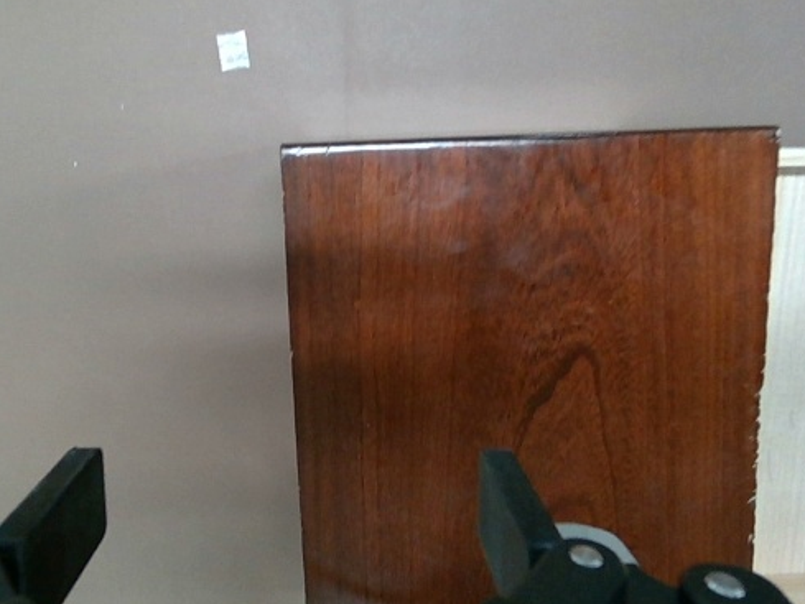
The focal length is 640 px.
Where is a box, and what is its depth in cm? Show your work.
Location: (525, 354)
Edge pixels: (294, 385), (763, 365)
Size in pixels = sqrt((763 - 294)**2 + (385 - 365)**2) = 469 px
Real size ~ 25.4 cm
Depth = focal length * real size / size in pixels = 640 * 25.4 / 469 = 34.7 cm
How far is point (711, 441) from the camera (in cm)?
34.9
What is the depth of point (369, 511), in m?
0.36
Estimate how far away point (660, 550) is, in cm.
35.9
